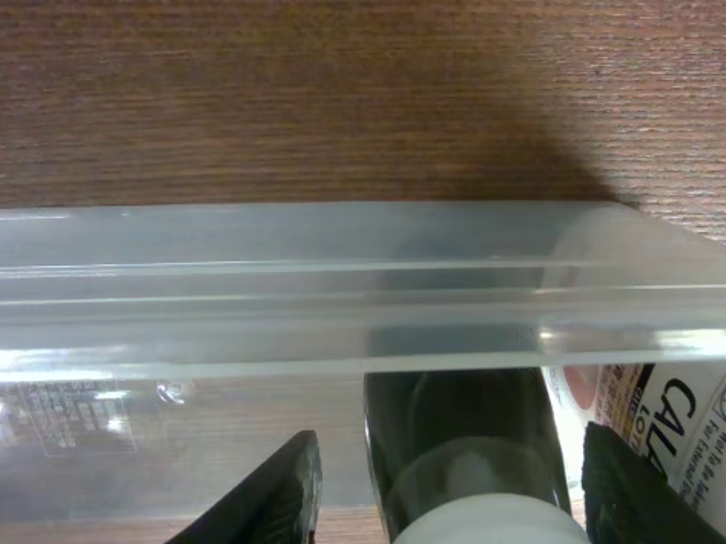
The container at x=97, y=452 sits 138 mm from the gripper's fingertips.
